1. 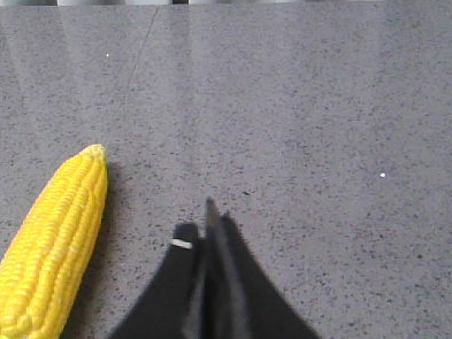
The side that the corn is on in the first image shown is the left.
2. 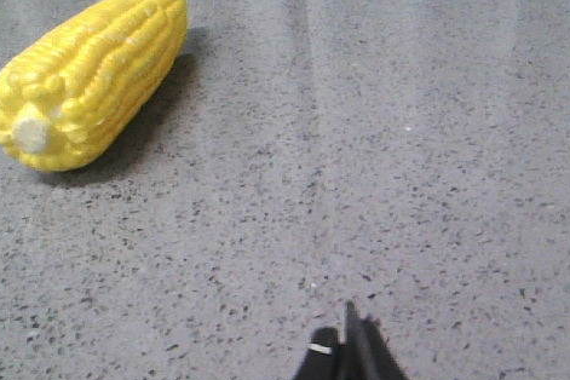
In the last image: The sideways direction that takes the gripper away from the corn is right.
